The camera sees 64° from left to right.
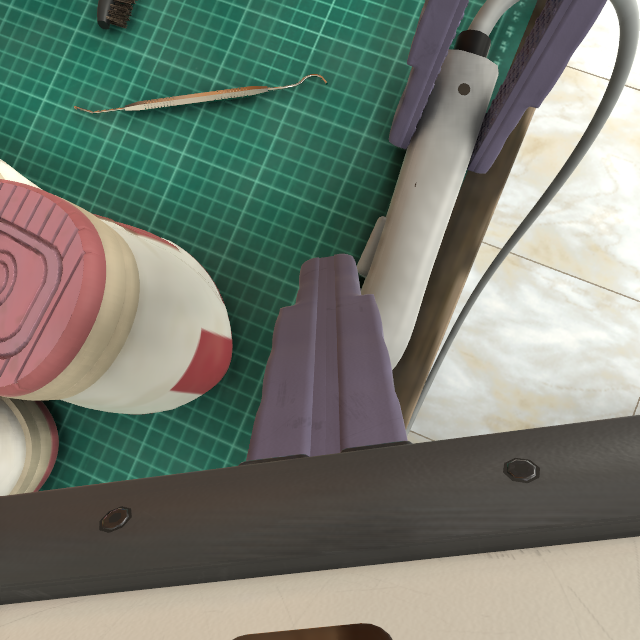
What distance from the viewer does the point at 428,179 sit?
0.856 ft

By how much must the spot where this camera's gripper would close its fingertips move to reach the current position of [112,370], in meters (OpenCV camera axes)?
(-0.090, 0.036, 0.001)

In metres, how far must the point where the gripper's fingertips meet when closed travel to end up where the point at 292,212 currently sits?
0.111

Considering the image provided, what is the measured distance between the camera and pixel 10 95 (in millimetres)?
327

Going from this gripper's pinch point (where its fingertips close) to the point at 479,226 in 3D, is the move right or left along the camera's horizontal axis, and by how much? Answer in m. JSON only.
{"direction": "right", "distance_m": 0.089}

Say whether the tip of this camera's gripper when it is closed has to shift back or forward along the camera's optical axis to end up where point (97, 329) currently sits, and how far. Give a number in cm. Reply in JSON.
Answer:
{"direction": "back", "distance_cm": 1.9}

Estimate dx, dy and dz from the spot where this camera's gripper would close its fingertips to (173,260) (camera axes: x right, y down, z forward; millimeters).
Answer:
(-75, -14, 37)

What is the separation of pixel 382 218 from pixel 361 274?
3.2 cm

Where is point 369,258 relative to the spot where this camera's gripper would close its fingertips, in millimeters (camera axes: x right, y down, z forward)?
(22, -18, 64)

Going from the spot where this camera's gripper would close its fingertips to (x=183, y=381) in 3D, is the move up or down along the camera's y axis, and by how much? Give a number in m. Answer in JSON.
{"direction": "down", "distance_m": 0.045}

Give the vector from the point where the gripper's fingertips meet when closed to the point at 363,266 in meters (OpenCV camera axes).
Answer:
(0.019, -0.014, 0.064)

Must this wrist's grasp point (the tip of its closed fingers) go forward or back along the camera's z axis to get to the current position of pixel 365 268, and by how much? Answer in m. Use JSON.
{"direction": "forward", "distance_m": 0.064}

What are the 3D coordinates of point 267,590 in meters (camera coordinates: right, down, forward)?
(-0.006, 0.031, 0.059)

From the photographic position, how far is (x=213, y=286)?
27.2 cm

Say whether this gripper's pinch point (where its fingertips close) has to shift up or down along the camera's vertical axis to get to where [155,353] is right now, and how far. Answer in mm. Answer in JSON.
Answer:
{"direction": "down", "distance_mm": 29}

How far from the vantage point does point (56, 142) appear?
1.055 ft

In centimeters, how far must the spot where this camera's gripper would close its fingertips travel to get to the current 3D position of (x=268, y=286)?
10.0

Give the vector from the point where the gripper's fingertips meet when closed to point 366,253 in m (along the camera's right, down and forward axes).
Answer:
(0.020, -0.021, 0.065)
